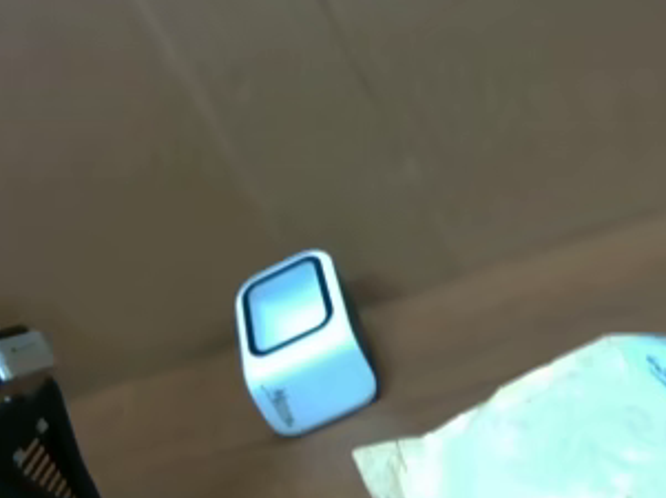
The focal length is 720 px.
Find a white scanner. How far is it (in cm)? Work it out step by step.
Location: (306, 341)
Edges: (241, 366), (353, 324)
Size in pixels = √((353 − 241)² + (366 − 324)²) = 120 px
Real size ≈ 9.1 cm
Distance = focal length × real size ÷ size in pixels = 720 × 9.1 ÷ 120 = 54.6 cm
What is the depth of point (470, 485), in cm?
35.3
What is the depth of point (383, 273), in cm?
66.1
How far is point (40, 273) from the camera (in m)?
0.741
